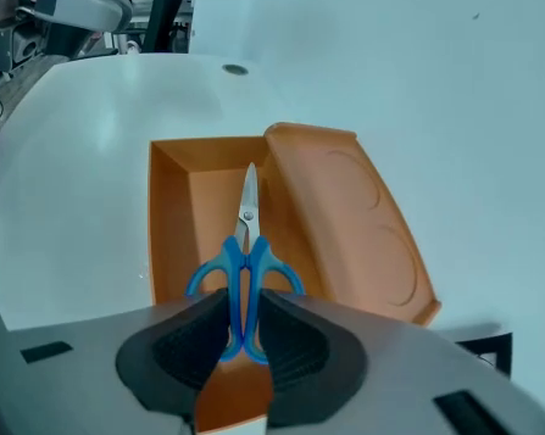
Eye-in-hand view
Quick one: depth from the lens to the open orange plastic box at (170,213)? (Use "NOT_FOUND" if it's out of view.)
19.4 centimeters
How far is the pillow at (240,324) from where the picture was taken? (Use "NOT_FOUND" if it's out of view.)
NOT_FOUND
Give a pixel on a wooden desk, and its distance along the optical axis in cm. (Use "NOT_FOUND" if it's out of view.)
NOT_FOUND
